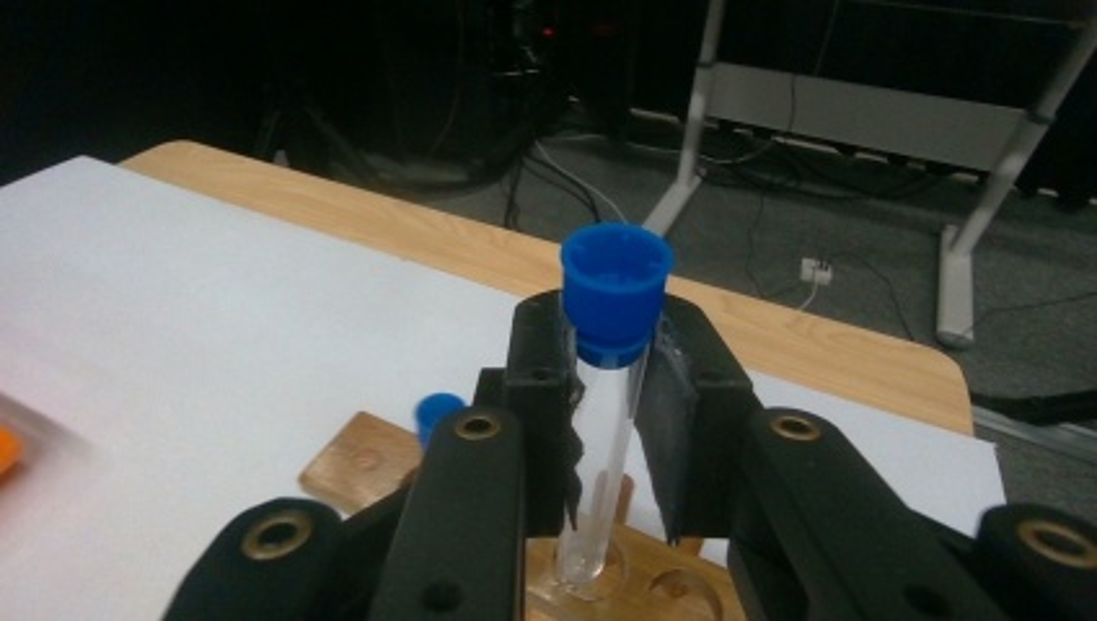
From the image, the width of the blue cap @ (614,254) is estimated at 0.013 meters.
In this image, the depth of the blue cap @ (614,254) is roughly 0.074 meters.
The overall length of the blue cap @ (614,254) works out to 0.019 meters.
